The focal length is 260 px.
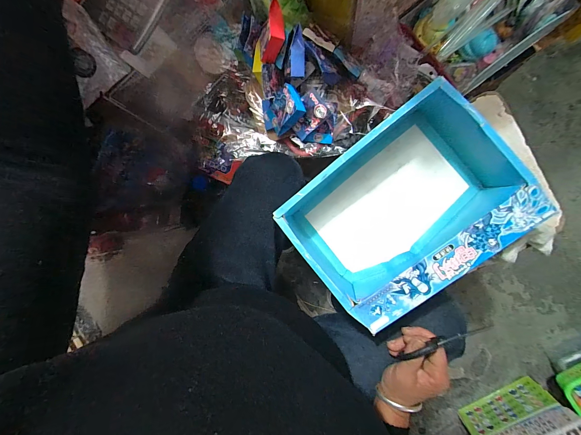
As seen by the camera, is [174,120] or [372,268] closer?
[372,268]

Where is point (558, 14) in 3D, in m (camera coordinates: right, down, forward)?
(0.494, -0.375, 0.477)

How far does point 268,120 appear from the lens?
1.768ft

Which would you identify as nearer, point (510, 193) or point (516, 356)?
point (510, 193)

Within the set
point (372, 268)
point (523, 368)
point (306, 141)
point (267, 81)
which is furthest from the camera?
point (523, 368)

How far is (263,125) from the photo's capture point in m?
0.550

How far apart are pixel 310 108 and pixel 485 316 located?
82.4cm

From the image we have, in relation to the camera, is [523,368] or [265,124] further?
[523,368]

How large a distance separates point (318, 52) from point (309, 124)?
0.120 meters

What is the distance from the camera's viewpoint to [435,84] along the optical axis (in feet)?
1.008

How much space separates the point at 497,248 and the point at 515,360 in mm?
735

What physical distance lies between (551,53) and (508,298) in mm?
673

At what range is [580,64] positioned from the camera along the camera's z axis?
718 millimetres

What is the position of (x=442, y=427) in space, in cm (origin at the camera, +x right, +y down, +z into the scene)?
(46.9, 65.1, 80.1)

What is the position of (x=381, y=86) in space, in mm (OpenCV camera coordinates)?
(183, -263, 521)

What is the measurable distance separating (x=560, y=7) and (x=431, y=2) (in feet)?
0.724

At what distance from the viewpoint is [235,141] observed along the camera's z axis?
0.543 meters

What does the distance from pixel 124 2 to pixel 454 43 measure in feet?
1.930

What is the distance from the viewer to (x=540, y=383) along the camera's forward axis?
72.6 centimetres

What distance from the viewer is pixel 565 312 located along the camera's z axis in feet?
2.379

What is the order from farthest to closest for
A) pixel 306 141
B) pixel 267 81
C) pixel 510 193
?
pixel 306 141, pixel 267 81, pixel 510 193

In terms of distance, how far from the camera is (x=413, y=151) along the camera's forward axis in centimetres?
39.4

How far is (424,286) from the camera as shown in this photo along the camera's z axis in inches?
12.89
